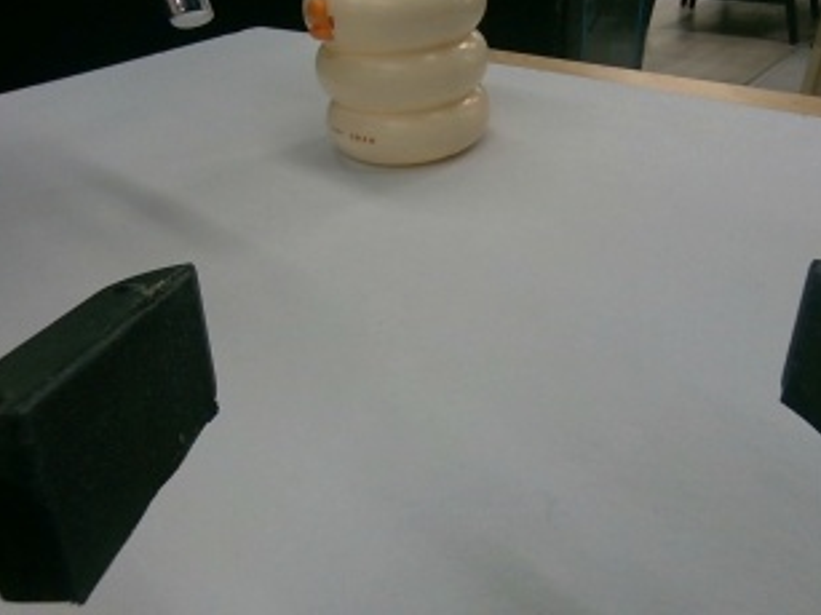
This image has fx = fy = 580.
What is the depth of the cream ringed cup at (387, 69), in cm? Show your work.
True size ≈ 9.6 cm
Edge pixels: (316, 69), (485, 69)
Size in pixels = 485 - 316 = 169 px
Distance = focal length * true size / size in pixels = 580 * 9.6 / 169 = 32.9 cm
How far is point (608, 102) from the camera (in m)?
0.41
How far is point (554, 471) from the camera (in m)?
0.17
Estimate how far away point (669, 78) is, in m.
0.50
